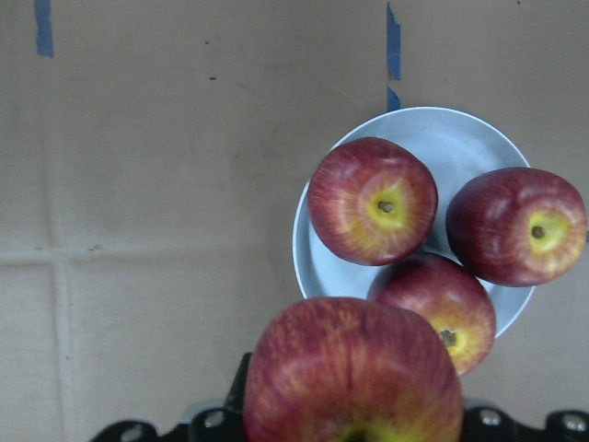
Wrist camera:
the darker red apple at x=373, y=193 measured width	7.4 cm
